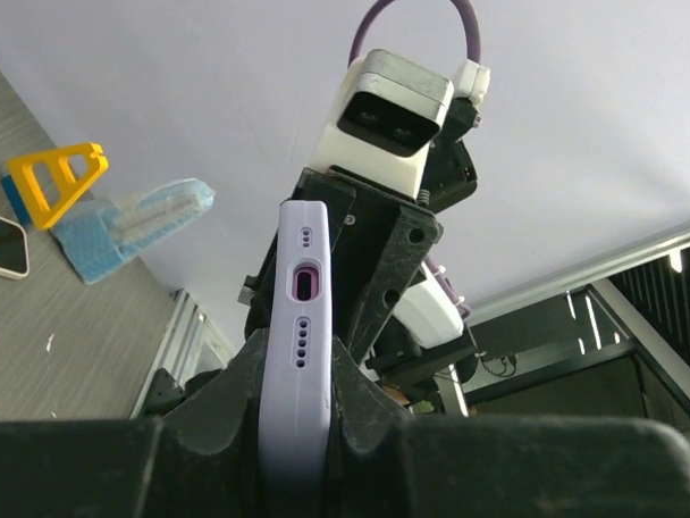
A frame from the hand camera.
The width across the lilac phone case works out to 1.2 cm.
